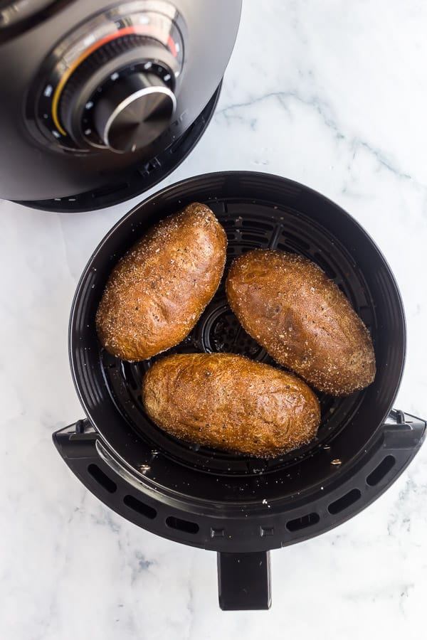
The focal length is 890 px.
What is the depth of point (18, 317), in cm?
66.3
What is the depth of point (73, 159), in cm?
49.7
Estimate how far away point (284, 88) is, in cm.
65.6
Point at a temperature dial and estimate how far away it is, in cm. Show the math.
Pixel: (134, 112)
Edge pixels: (101, 139), (165, 85)
Apparent size = sqrt((165 - 101)^2 + (139 - 85)^2) = 84 px
True size ≈ 4.3 cm
Distance = focal length * true size / apparent size = 890 * 4.3 / 84 = 45.6 cm
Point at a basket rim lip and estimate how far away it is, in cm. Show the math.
Pixel: (193, 185)
Edge pixels: (74, 384), (376, 244)
Apparent size = sqrt((376 - 74)^2 + (384 - 244)^2) = 333 px
True size ≈ 22.1 cm
Distance = focal length * true size / apparent size = 890 * 22.1 / 333 = 59.1 cm
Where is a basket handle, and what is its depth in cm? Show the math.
Pixel: (244, 581)
Edge pixels: (244, 553), (244, 610)
Apparent size = 610 - 553 = 57 px
True size ≈ 3.6 cm
Distance = focal length * true size / apparent size = 890 * 3.6 / 57 = 56.2 cm
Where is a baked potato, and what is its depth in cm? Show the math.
Pixel: (230, 403)
Edge pixels: (142, 385), (319, 422)
Apparent size = sqrt((319 - 142)^2 + (422 - 385)^2) = 181 px
True size ≈ 12.2 cm
Distance = focal length * true size / apparent size = 890 * 12.2 / 181 = 60.0 cm
